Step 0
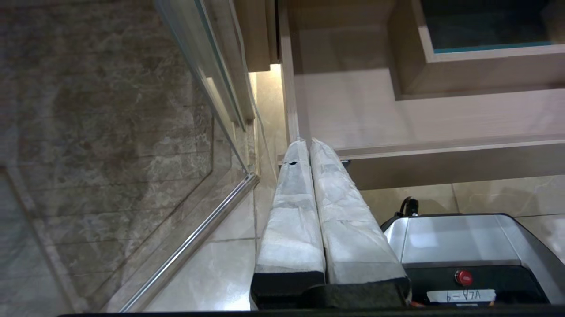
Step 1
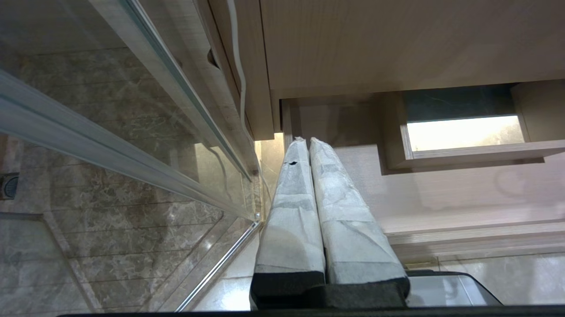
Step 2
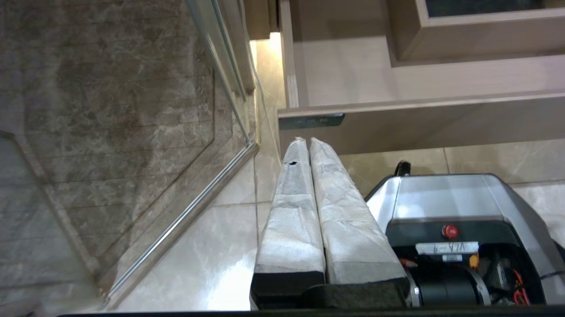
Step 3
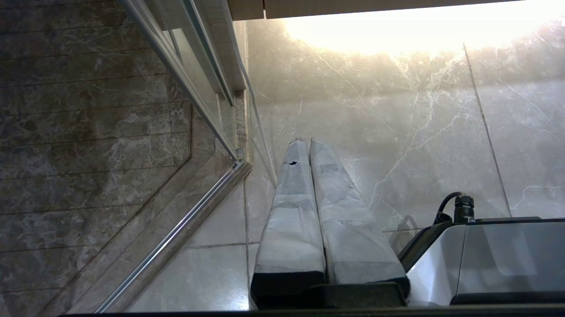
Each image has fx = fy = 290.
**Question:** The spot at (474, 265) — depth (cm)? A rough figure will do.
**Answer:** About 34 centimetres

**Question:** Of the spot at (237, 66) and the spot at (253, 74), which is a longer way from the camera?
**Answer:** The spot at (253, 74)

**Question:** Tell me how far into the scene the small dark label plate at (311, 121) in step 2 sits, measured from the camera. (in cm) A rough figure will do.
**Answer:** About 40 centimetres

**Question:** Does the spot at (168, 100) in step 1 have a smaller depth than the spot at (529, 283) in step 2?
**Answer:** Yes

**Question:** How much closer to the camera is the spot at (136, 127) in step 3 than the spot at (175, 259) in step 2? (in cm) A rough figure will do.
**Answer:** 10 centimetres

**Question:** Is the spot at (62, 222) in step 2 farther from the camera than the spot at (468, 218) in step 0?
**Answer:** Yes

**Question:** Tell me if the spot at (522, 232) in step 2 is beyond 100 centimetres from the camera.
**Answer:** No

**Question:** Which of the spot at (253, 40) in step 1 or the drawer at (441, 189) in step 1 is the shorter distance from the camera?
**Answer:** The spot at (253, 40) in step 1

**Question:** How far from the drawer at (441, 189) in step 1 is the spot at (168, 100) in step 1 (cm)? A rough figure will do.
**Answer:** About 68 centimetres

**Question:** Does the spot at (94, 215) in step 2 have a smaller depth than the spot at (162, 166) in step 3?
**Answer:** No

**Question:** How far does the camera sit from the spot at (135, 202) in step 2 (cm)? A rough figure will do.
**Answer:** About 74 centimetres

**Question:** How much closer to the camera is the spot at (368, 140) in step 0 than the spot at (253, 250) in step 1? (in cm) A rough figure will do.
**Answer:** 31 centimetres

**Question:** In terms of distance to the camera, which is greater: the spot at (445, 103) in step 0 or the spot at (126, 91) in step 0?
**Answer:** The spot at (126, 91) in step 0

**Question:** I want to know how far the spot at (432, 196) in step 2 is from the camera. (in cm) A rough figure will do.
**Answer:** About 55 centimetres

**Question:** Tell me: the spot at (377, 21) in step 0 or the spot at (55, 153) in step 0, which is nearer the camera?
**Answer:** The spot at (377, 21) in step 0

